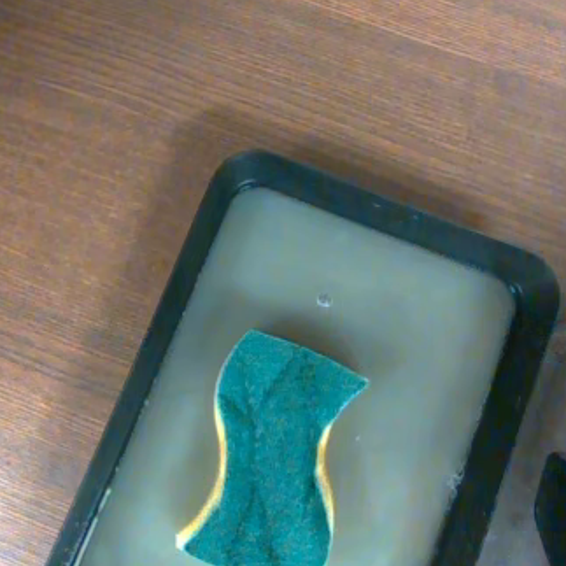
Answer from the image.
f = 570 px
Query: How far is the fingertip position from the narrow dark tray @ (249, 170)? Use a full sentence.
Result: The separation between the fingertips and the narrow dark tray @ (249, 170) measures 0.243 m.
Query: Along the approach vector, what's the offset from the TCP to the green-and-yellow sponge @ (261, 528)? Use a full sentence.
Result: Only counting the approach direction, the green-and-yellow sponge @ (261, 528) is forward of the fingertip plane by 0.125 m.
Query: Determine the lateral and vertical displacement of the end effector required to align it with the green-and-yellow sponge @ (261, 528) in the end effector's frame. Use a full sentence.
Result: The alignment correction needed for the green-and-yellow sponge @ (261, 528) in the gripper frame is 0.001 m right and 0.155 m down.
